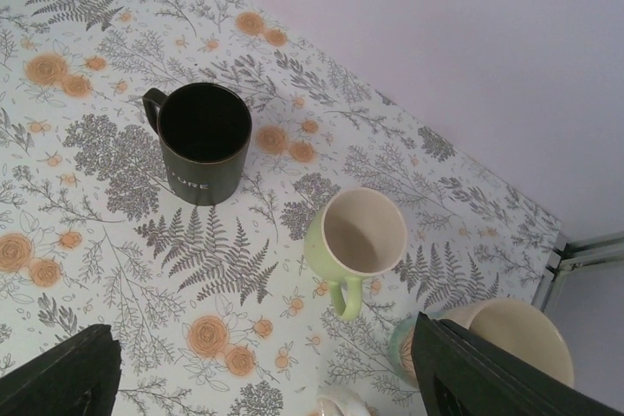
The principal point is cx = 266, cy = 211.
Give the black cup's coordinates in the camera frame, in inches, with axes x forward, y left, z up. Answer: [14.9, 2.7, 3.6]
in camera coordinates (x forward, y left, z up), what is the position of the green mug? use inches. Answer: [15.8, -3.8, -1.2]
